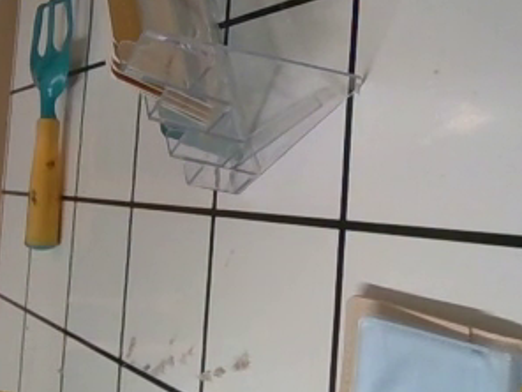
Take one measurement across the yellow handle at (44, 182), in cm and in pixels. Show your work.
True span ≈ 10.0 cm
Edges: (42, 248), (47, 119)
Apparent span = √((47 − 42)² + (248 − 119)²) = 129 px
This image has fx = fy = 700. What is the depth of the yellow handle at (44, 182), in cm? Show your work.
Depth = focal length × true span ÷ apparent span = 700 × 10.0 ÷ 129 = 54.3 cm
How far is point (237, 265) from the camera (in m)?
0.344
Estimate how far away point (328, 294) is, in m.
0.287
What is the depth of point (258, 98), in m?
0.278
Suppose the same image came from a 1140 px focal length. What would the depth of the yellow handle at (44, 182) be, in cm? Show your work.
Depth = focal length × true span ÷ apparent span = 1140 × 10.0 ÷ 129 = 88.4 cm
